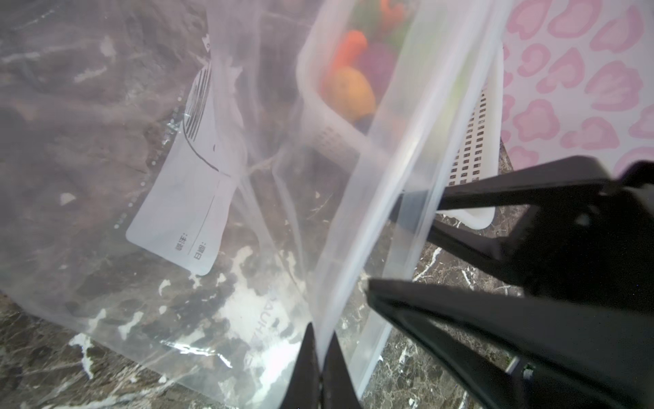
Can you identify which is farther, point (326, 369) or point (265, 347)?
point (265, 347)

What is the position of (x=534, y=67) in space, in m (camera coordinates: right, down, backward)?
(0.487, -0.286, -0.513)

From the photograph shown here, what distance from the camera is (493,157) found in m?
0.298

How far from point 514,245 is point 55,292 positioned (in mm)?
308

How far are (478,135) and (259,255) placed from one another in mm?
336

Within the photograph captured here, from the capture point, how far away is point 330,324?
87 mm

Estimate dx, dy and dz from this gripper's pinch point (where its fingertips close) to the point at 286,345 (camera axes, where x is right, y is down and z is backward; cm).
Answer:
(-3.3, 8.7, -14.6)

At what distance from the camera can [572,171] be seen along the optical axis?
8.9 centimetres

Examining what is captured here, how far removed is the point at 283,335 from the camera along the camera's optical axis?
240mm

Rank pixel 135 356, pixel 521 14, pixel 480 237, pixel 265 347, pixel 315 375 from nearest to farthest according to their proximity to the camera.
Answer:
pixel 315 375 < pixel 480 237 < pixel 135 356 < pixel 265 347 < pixel 521 14

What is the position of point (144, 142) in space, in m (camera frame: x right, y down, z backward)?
(-0.168, -0.055, -0.221)

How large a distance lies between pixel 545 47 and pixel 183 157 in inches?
28.73

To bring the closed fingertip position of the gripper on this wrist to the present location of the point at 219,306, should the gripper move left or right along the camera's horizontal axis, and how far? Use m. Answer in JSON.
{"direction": "left", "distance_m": 0.094}

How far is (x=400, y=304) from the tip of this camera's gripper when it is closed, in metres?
0.036

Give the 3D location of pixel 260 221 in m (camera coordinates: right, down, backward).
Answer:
(-0.064, 0.018, -0.253)

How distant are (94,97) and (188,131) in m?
0.079

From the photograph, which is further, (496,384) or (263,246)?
(263,246)

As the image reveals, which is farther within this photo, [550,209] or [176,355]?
[176,355]

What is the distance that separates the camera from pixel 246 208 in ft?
0.820

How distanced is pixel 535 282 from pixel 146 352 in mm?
276

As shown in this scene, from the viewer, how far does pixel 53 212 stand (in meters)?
0.184

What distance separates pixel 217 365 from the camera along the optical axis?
21.1 cm

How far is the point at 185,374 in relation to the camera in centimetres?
20.0

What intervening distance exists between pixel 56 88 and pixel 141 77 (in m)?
0.065

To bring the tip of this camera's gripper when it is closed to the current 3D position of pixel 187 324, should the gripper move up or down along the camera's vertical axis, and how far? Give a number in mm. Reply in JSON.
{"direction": "down", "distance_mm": 51}

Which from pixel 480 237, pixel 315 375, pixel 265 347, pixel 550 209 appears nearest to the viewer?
pixel 315 375

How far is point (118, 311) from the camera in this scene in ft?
0.620
